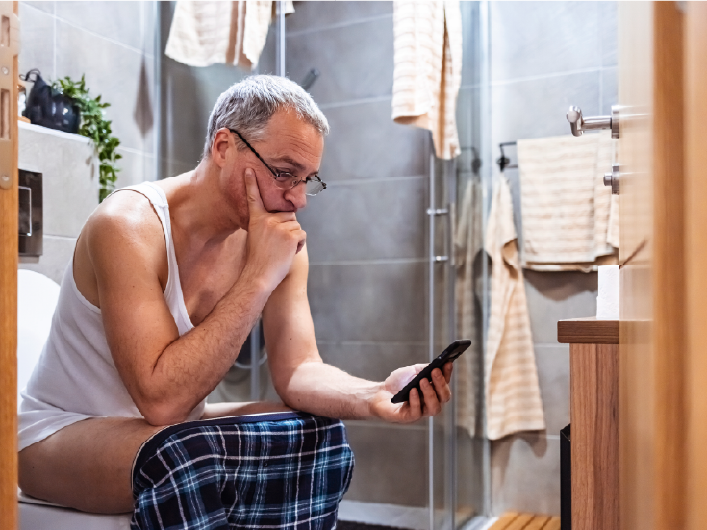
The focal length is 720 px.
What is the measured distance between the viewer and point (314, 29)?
2.43 m

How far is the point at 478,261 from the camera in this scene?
2545 mm

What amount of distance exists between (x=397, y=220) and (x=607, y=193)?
2.22 ft

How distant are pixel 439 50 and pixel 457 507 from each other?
1417 mm

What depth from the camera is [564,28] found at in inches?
99.7

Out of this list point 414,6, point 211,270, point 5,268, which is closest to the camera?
point 5,268

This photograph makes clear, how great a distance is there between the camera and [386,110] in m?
2.42

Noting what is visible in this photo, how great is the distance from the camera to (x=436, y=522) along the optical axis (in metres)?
2.19

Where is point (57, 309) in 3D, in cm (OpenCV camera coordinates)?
(-53, 8, 126)

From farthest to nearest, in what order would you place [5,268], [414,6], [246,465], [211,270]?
1. [414,6]
2. [211,270]
3. [246,465]
4. [5,268]

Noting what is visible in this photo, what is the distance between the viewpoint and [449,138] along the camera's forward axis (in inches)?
87.6

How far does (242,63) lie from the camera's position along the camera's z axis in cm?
218

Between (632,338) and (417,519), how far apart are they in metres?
1.99

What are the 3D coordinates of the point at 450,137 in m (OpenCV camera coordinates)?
(0.30, -0.39, 2.23)

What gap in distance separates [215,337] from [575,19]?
1972 mm

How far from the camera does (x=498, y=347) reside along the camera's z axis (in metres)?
2.45

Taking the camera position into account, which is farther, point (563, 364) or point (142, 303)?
point (563, 364)

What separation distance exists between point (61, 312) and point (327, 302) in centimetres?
125

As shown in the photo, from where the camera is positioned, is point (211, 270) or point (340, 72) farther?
point (340, 72)

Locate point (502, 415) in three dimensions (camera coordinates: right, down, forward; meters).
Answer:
(0.51, 0.51, 2.47)

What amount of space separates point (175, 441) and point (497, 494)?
6.10 ft

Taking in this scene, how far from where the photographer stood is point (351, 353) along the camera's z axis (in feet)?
7.83

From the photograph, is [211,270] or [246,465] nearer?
[246,465]
